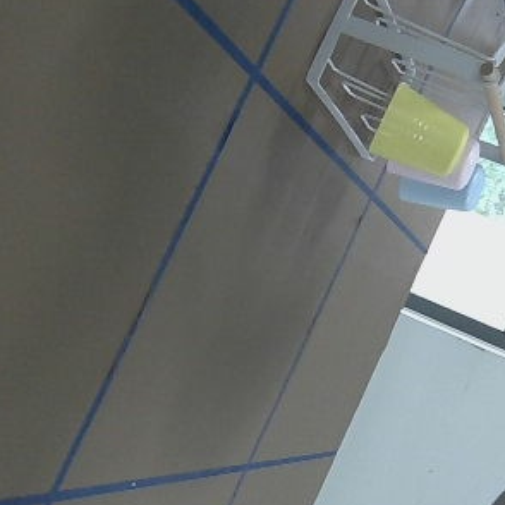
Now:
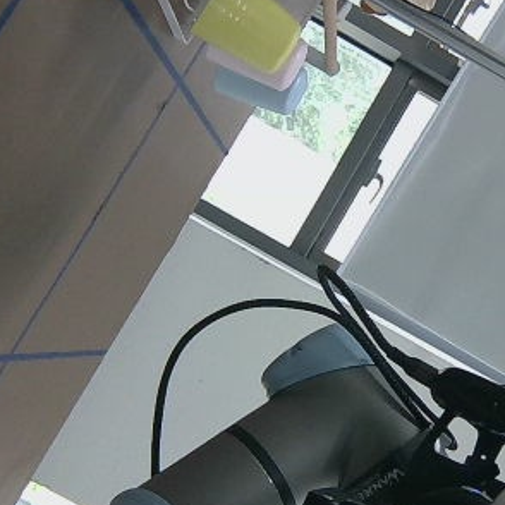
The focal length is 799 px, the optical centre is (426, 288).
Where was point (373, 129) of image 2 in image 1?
out of view
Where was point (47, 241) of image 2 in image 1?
[269, 357]
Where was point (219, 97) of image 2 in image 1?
[407, 203]
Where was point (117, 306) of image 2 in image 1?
[341, 408]
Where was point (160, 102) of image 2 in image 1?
[357, 217]
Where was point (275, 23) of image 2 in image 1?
[445, 129]
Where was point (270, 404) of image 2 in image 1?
moved
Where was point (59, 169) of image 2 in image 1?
[272, 292]
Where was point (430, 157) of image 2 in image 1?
out of view
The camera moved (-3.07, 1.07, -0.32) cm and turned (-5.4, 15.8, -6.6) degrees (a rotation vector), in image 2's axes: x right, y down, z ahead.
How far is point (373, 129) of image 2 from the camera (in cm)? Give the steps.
Same point in image 1: out of view, so can't triangulate
Depth by eye ~ 290.6 cm
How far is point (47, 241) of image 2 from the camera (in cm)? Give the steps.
Same point in image 1: (269, 357)
Lens distortion: small
Without the rotation = (269, 357) rotated by (5.4, -15.8, 6.6) degrees = (18, 250)
Disparity in x = 18 - 47 = -29 px
Pixels from centre = 18 - 426 = -408 px
Depth = (focal length * move right - pixels from centre * move ahead) / disparity = (799 * (-3.07) - (-408) * (-0.32)) / (-29) = (-2452.93 - 130.56) / (-29) = -2583.49 / (-29) = 89.1 cm
